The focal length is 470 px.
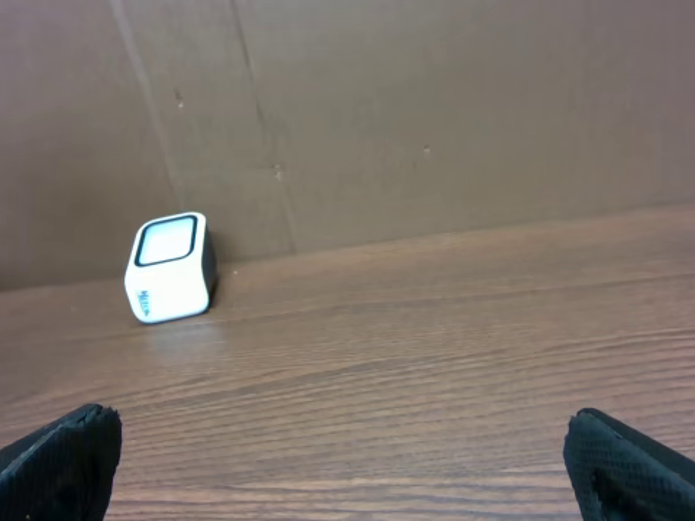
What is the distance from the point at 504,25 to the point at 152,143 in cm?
45.3

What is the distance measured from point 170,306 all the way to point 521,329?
377mm

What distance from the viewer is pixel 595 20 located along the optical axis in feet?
1.664

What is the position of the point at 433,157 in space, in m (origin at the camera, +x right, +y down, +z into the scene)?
(0.108, -0.129, 0.587)

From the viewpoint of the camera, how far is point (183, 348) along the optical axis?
1.598 ft

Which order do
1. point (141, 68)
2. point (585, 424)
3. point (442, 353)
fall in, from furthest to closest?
point (141, 68)
point (442, 353)
point (585, 424)

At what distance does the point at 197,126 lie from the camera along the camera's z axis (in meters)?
0.596

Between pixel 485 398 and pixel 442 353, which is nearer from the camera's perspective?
pixel 485 398

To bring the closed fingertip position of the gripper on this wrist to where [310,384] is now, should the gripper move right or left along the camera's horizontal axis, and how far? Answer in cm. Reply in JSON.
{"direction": "left", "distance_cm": 3.1}

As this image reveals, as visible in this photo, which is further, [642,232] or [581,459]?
[642,232]

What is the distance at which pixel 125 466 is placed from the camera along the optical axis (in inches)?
13.82

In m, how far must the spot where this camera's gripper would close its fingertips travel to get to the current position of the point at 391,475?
0.235

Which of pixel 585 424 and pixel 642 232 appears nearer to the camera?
pixel 585 424

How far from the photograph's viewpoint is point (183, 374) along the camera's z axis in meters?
0.447

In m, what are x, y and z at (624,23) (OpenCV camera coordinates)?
(0.301, -0.257, 0.506)

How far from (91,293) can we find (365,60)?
0.491 metres

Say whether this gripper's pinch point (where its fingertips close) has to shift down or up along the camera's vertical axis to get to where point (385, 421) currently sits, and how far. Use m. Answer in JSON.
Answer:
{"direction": "down", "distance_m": 0.084}

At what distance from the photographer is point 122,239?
68.0cm

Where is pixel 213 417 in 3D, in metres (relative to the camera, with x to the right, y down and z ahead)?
(-0.110, 0.129, 0.384)

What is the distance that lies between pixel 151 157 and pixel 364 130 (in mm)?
285

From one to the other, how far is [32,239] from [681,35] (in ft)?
2.895

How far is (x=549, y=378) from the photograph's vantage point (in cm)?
35.5

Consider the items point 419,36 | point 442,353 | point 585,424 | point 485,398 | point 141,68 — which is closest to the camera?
point 585,424

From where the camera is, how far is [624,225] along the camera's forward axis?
0.559m

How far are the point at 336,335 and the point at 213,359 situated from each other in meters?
0.123

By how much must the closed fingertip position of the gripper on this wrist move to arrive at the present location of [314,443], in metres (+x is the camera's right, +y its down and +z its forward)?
(-0.023, 0.098, 0.244)

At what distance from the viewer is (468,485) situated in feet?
0.941
